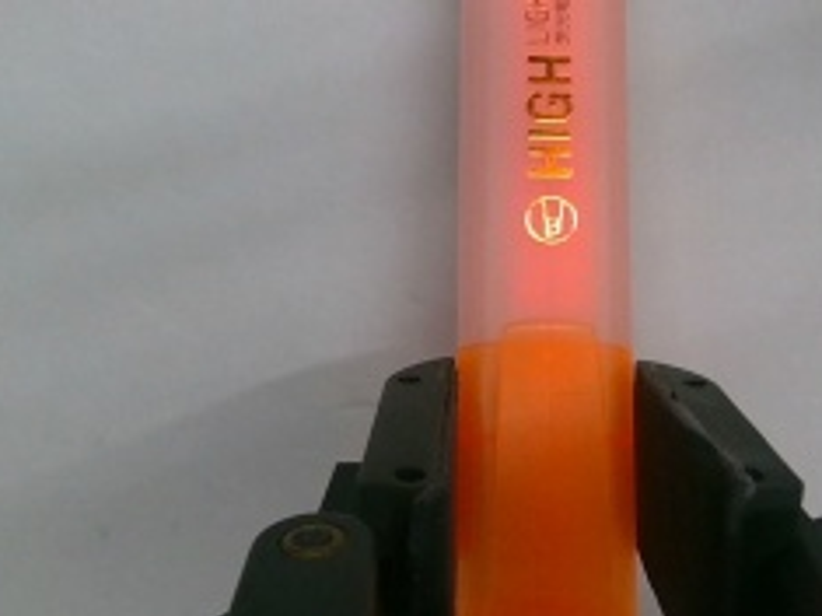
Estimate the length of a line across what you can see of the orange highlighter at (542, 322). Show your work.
Actual size: about 2.1 cm
Endpoints: (459, 322), (627, 322)
Size in pixels = 627 - 459 = 168 px
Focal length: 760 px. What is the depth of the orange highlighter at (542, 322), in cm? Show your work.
Distance from the camera = focal length * actual size / size in pixels = 760 * 2.1 / 168 = 9.5 cm
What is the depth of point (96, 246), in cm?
11.8
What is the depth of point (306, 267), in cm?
12.2
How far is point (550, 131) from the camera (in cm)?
9.7
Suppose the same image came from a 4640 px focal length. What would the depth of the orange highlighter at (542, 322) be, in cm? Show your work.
Distance from the camera = focal length * actual size / size in pixels = 4640 * 2.1 / 168 = 58.0 cm
